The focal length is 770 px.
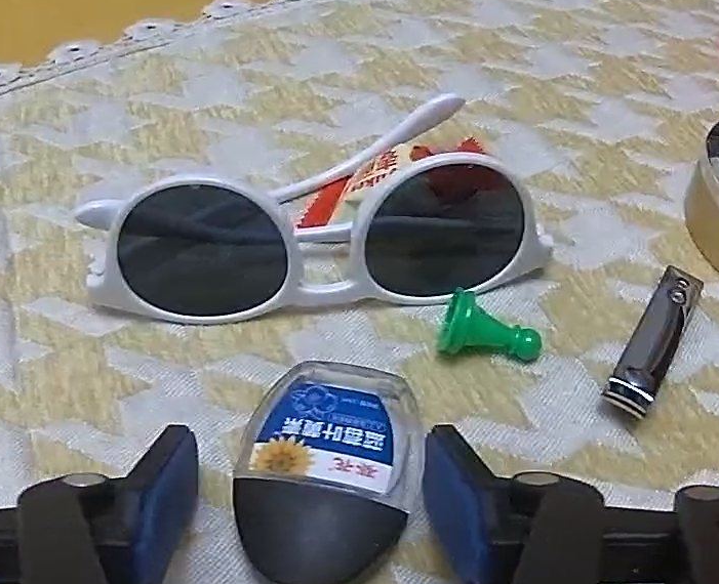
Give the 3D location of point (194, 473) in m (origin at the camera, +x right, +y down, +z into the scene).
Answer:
(-0.032, 0.036, 0.148)

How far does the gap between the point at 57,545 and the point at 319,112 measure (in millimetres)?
206

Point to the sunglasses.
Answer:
(309, 244)

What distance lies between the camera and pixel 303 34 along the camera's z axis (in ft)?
1.003

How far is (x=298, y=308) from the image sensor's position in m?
0.204

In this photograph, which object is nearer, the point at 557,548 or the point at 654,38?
the point at 557,548

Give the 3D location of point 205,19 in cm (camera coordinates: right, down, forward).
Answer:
(-6.6, -11.8, 31.3)

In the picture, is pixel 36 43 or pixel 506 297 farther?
pixel 36 43

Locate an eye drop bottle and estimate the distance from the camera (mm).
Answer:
(324, 485), 151 mm

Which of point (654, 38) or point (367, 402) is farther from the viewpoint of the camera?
point (654, 38)

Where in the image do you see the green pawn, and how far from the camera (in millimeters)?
(485,331), 188 millimeters

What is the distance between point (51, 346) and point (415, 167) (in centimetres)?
10.5

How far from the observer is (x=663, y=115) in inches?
10.76

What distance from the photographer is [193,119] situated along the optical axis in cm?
26.2

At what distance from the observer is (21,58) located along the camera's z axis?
0.966ft

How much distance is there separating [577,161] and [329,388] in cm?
13.3

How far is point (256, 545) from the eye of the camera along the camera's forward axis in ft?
0.478

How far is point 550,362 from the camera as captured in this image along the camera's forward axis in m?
0.193

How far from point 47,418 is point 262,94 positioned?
0.487 ft

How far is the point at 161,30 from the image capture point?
1.011ft
